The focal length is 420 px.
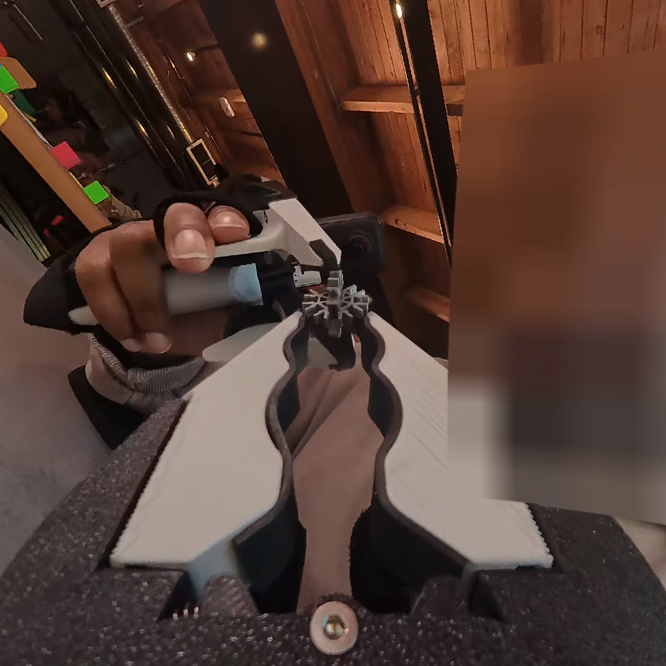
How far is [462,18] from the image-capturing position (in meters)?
2.988

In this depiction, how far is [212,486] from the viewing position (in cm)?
7.4

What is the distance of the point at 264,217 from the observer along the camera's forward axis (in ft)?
0.662

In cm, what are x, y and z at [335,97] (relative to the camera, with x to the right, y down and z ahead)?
(3.3, -221.3, 416.3)

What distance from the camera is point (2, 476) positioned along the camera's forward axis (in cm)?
20.2

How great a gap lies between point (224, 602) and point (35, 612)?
2.6 cm

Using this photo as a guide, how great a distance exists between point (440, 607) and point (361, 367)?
39.6 centimetres

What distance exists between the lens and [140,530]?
0.066 metres

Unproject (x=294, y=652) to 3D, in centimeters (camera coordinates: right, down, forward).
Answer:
(-0.5, 3.8, 4.7)

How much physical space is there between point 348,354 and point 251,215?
0.087 metres

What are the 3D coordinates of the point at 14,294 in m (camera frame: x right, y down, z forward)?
(-0.312, -0.035, 0.423)

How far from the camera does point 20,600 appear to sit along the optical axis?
57mm

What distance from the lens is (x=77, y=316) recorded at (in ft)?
0.719

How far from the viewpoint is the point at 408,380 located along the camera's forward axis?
4.01 inches

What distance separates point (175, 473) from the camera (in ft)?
0.251
